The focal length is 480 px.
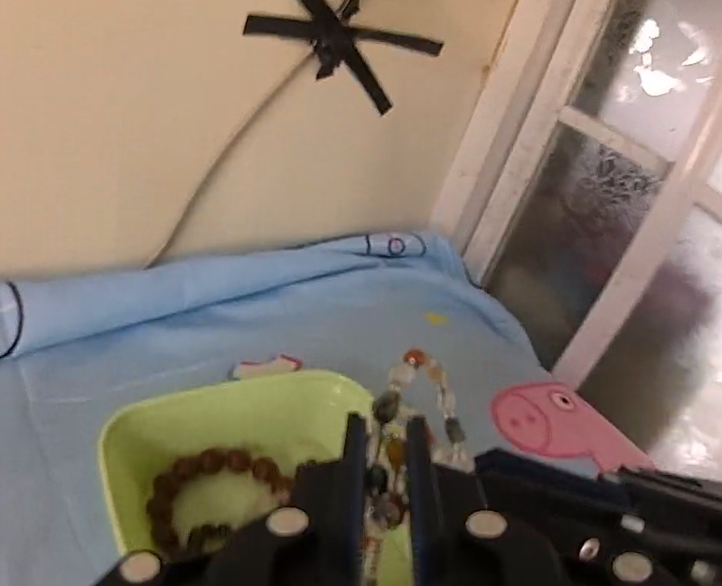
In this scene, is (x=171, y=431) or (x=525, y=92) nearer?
(x=171, y=431)

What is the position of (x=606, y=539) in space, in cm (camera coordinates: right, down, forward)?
(6.4, 6.4, 10.0)

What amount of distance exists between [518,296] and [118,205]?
51.3cm

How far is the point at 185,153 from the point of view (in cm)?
35.1

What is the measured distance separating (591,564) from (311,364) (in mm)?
334

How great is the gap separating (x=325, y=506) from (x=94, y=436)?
0.25 m

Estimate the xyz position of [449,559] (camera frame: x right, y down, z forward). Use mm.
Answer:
(14, 44, 69)

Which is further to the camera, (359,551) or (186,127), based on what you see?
(186,127)

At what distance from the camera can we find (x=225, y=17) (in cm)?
30.1

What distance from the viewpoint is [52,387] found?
11.05 inches

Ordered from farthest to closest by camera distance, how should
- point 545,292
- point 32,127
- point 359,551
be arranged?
point 545,292
point 32,127
point 359,551

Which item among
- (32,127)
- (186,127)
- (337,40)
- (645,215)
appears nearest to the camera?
(32,127)

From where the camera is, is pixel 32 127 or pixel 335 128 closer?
pixel 32 127

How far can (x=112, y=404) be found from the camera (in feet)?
0.95

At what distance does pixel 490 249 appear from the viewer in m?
0.64

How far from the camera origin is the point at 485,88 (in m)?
0.54

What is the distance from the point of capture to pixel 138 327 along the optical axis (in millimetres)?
356

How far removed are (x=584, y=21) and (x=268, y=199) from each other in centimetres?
43.0

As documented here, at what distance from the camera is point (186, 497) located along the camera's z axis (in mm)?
250

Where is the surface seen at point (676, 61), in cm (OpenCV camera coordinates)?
(35.3, -27.3, 40.7)

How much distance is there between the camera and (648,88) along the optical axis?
17.41 inches

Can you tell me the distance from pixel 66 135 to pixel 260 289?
8.68 inches

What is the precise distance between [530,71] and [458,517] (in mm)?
563
